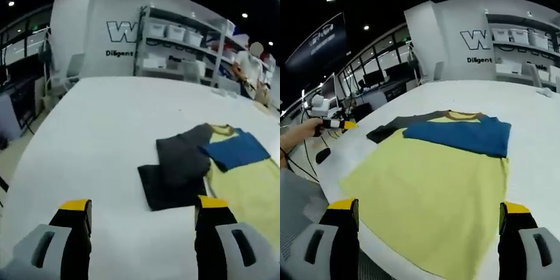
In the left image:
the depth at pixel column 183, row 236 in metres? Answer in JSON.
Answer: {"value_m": 0.138}
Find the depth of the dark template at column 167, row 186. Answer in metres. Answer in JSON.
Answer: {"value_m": 0.202}
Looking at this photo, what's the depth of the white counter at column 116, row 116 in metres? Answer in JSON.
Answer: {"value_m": 0.383}
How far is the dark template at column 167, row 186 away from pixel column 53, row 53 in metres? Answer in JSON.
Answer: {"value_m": 2.434}
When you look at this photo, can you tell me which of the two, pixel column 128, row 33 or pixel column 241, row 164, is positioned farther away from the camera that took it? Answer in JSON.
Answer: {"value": "pixel column 128, row 33"}
